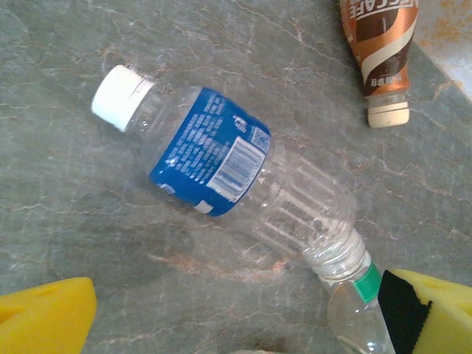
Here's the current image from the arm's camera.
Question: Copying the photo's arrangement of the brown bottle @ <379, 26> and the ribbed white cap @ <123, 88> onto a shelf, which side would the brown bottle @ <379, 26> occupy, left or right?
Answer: right

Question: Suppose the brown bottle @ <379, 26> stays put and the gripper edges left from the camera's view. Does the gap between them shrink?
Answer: no

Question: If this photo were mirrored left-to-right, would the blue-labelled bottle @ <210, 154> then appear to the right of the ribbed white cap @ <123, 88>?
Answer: no

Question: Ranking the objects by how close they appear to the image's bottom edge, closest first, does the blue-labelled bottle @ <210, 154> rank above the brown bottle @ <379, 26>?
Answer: yes

